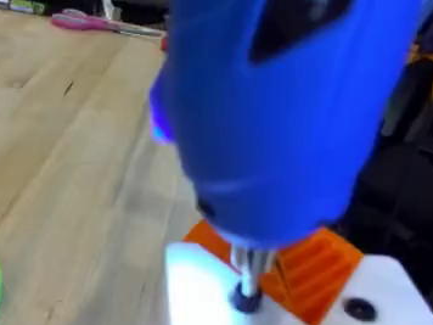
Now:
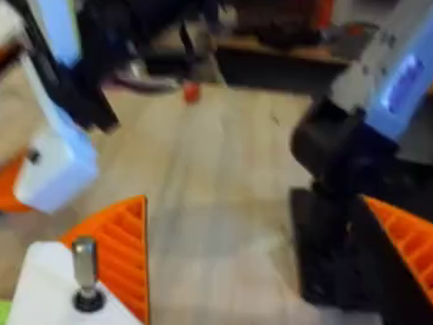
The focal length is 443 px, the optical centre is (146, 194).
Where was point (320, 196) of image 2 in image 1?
moved
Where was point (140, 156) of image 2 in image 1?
[110, 100]
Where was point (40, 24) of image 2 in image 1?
out of view
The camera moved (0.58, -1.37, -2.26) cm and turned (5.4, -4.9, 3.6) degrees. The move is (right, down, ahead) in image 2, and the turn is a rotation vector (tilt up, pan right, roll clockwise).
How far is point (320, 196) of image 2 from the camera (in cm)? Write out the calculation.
Same point in image 1: it moved, so can't triangulate
Estimated depth ≈ 44.8 cm
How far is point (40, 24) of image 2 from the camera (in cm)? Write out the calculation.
Same point in image 1: out of view, so can't triangulate
Estimated depth ≈ 28.6 cm
